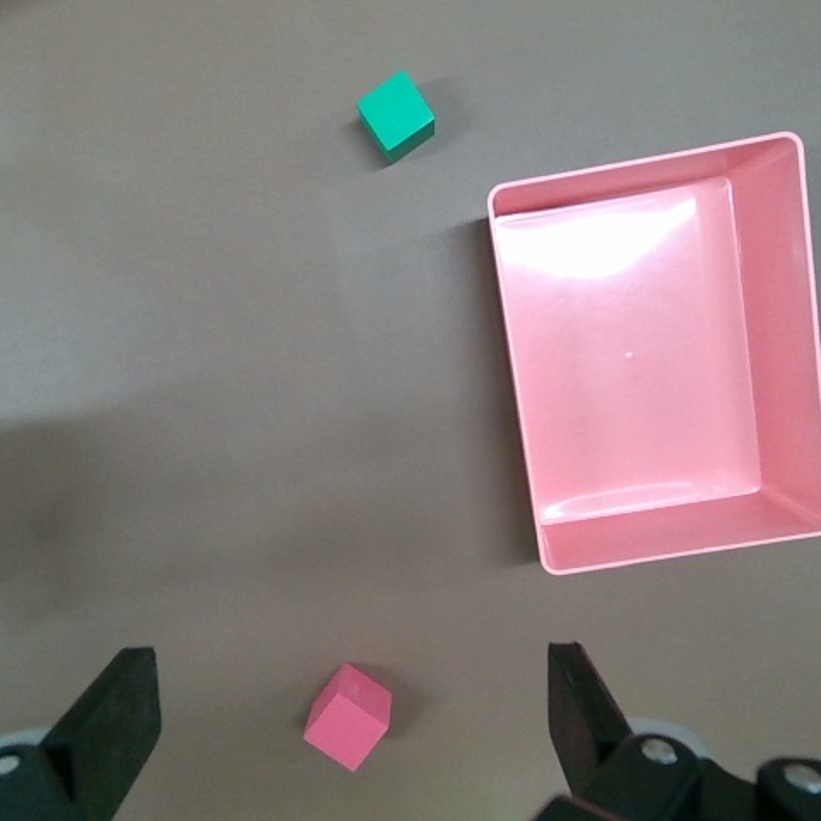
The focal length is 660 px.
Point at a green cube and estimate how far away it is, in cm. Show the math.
Location: (395, 112)
Edges: (372, 133), (423, 99)
Size in the image = √((423 − 372)² + (133 − 99)²) = 61 px
Physical size ≈ 5.0 cm
Depth = focal length × physical size ÷ size in the image = 660 × 5.0 ÷ 61 = 54.1 cm
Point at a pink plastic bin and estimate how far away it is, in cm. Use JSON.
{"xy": [657, 277], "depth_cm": 60.5}
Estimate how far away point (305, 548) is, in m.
0.660
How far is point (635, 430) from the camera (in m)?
0.628
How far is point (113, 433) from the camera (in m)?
0.652
